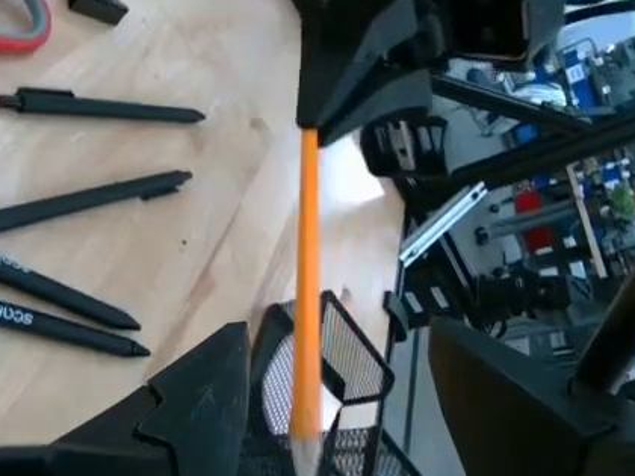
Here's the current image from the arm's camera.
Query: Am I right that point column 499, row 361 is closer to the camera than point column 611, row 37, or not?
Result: Yep.
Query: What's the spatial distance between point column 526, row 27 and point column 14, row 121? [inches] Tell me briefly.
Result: Looks like 9.7in.
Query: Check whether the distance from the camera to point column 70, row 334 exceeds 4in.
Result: Yep.
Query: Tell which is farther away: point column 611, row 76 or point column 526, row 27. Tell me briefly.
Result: Point column 611, row 76 lies farther out.
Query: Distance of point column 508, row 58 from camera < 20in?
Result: Yep.
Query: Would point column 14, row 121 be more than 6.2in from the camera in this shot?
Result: Yep.
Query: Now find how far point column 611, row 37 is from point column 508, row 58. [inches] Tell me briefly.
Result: I'd say 230.2in.
